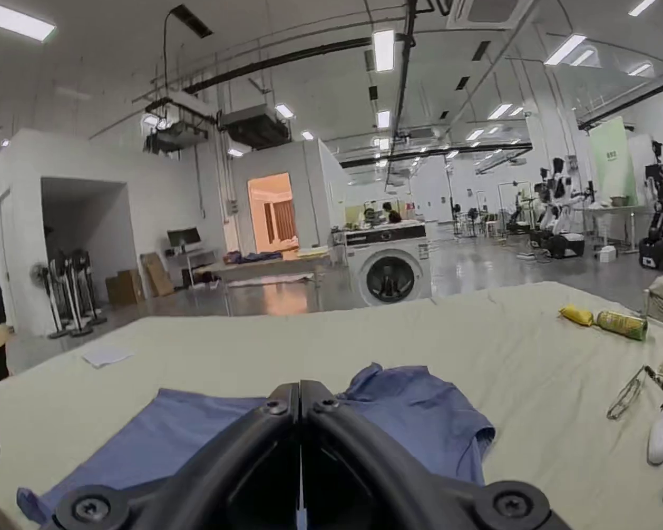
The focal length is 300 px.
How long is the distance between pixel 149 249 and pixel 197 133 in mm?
2832

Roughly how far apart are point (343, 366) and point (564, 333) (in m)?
0.60

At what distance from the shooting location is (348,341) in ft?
2.88

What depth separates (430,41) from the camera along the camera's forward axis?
600.7 centimetres

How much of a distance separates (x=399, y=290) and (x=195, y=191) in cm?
619.4

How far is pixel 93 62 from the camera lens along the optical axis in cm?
402.5

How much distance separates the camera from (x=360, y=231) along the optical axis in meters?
2.14

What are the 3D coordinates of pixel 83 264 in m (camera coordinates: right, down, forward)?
(-3.564, 0.026, 3.335)

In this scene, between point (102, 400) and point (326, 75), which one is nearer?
point (102, 400)

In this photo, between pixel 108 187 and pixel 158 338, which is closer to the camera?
pixel 158 338

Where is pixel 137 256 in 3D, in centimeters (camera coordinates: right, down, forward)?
(-368.8, -14.5, 492.8)

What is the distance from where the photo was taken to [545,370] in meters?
0.51

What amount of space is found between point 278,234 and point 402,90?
479.3cm

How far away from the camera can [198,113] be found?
4.90 meters

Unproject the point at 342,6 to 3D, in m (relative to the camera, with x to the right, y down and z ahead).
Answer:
(0.344, -5.096, 4.479)

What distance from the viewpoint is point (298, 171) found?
700.4cm

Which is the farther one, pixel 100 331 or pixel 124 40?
pixel 124 40

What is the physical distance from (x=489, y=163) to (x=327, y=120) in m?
5.05

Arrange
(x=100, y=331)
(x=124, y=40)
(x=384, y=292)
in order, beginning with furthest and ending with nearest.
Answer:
(x=124, y=40) → (x=100, y=331) → (x=384, y=292)

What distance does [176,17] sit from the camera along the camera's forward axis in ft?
12.38

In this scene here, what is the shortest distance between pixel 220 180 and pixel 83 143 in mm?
3387

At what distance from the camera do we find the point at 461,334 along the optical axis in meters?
0.79

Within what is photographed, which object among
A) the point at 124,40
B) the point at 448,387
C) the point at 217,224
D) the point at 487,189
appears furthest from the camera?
the point at 487,189
